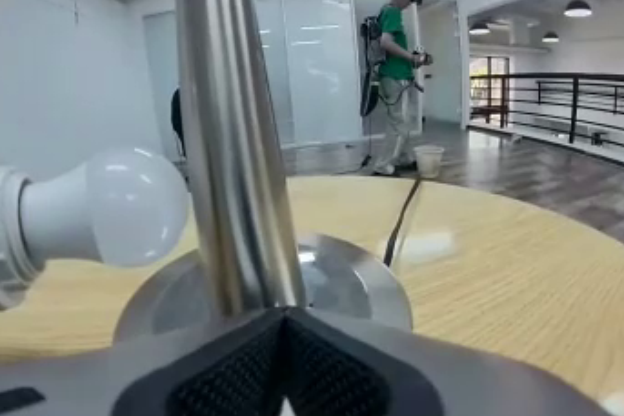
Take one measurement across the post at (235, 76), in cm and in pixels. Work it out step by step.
Real size ~ 3.5 cm
Edges: (181, 86), (265, 72)
Size in pixels = sqrt((265 - 181)**2 + (86 - 72)**2) = 85 px
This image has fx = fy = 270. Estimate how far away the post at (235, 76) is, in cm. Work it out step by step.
Distance from the camera = focal length * real size / size in pixels = 270 * 3.5 / 85 = 11.1 cm
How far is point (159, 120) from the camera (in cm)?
414.1
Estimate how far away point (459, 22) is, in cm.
392.8
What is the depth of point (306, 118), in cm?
432.6
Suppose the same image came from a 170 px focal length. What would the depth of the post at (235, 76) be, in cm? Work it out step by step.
Distance from the camera = focal length * real size / size in pixels = 170 * 3.5 / 85 = 7.0 cm
